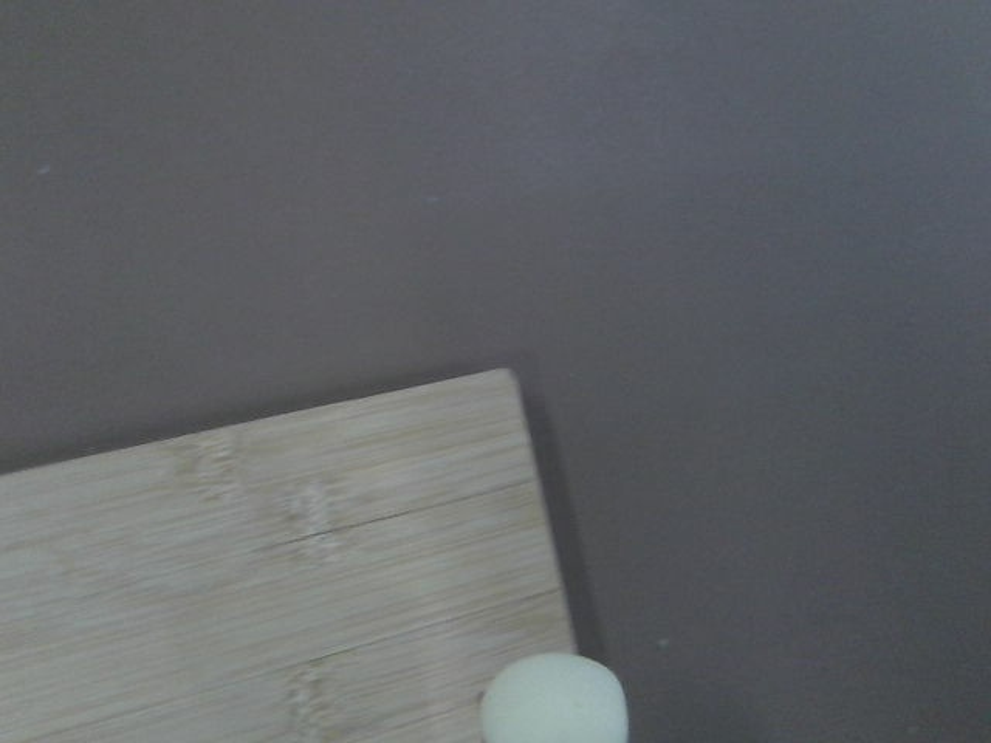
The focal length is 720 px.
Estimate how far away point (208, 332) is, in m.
0.217
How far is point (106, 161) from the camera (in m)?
0.220
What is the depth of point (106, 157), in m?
0.220
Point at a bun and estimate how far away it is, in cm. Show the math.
Pixel: (553, 706)
Opposite edges: (482, 697), (626, 697)
Span in the image = 626 - 482 = 144 px
Actual span ~ 3.5 cm
Depth = focal length * actual span / span in the image = 720 * 3.5 / 144 = 17.5 cm
